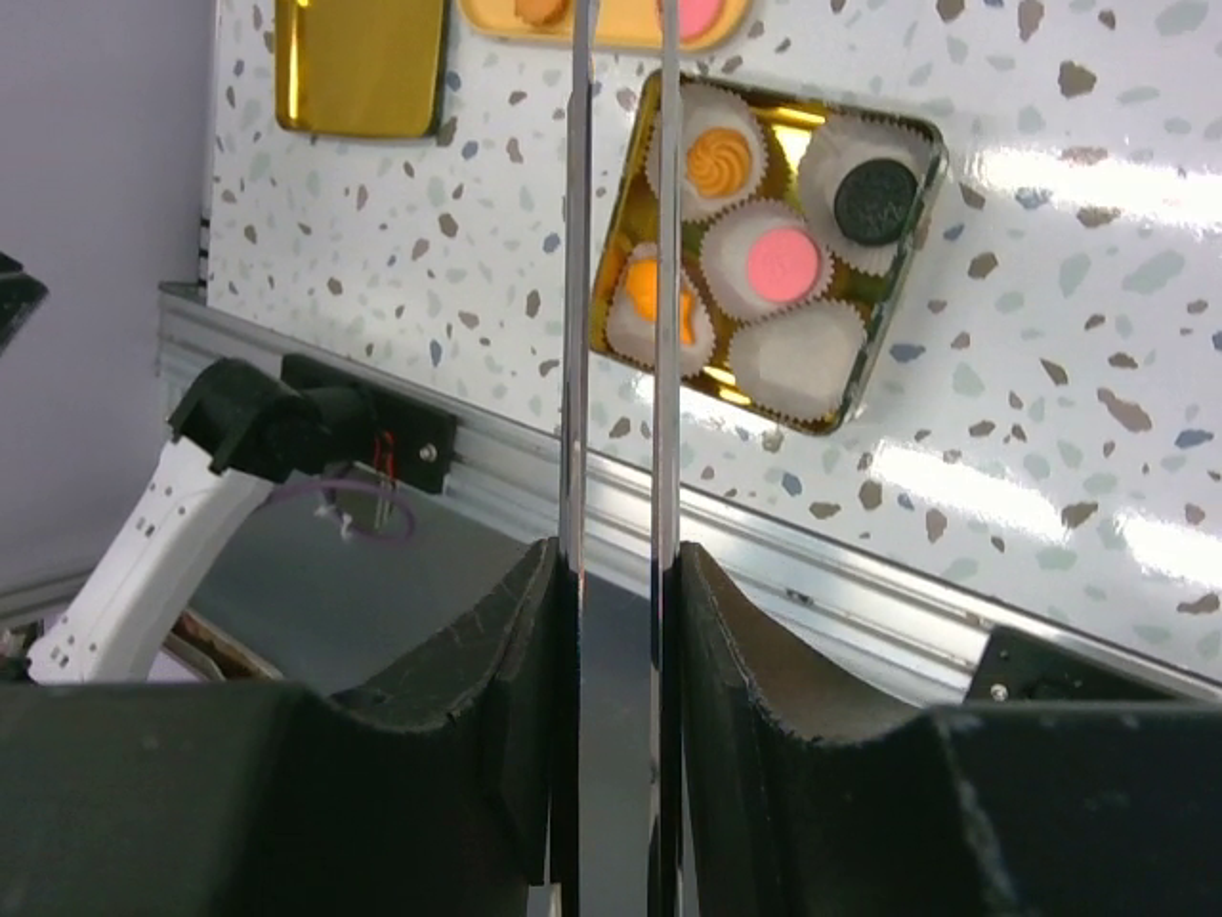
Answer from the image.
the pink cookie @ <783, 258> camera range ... 18 inches
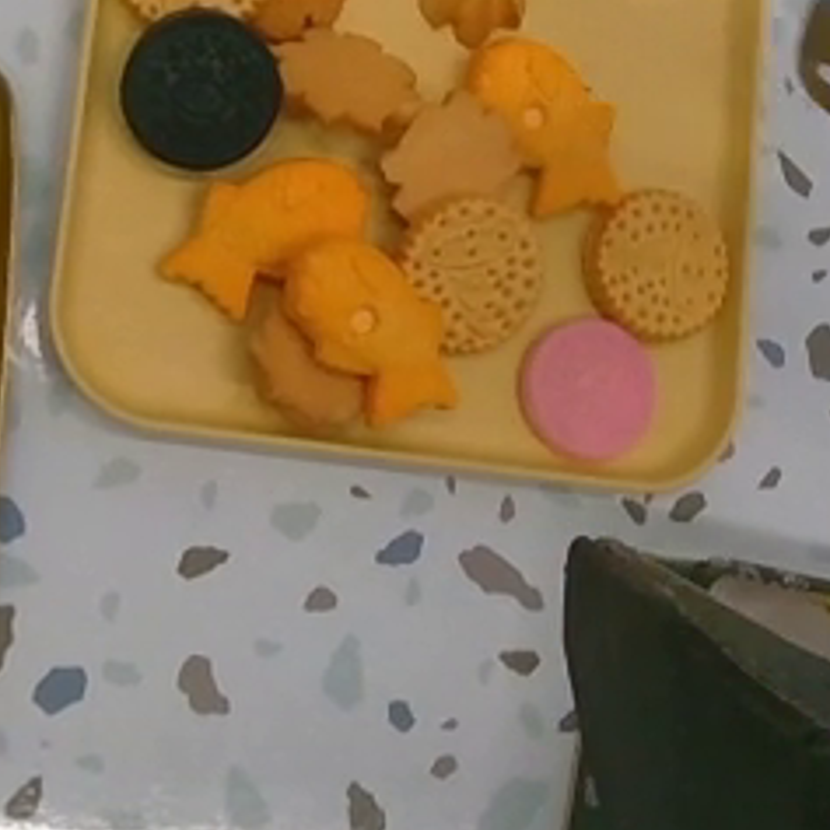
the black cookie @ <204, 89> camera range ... 15 inches
